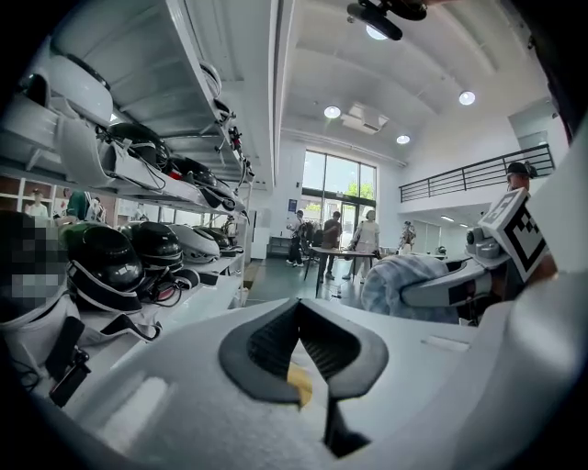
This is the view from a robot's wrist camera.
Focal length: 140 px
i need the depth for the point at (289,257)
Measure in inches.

176.8 in

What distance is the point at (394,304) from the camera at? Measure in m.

0.136 m

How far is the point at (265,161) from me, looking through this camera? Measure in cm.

252.1 cm

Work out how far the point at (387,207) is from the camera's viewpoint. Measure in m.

5.440 m

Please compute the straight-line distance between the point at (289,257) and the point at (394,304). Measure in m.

4.424 m

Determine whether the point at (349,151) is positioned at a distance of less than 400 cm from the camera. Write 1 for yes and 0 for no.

0

